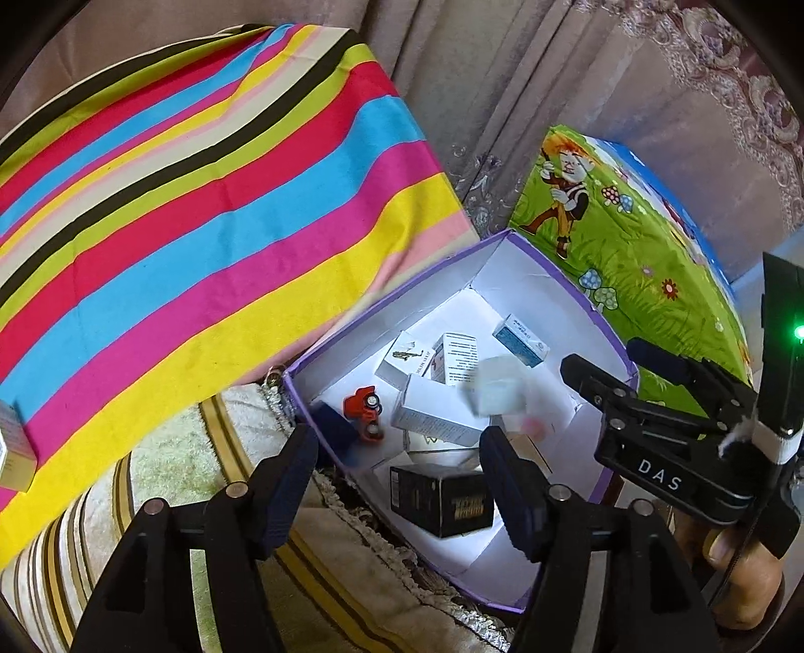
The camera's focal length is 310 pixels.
To place the striped cloth at (210, 198) at the white box at (406, 356), the robot would have to move it horizontally to the right in the image.
For the white box at (406, 356) versus the striped cloth at (210, 198) in the camera frame, the vertical direction is down.
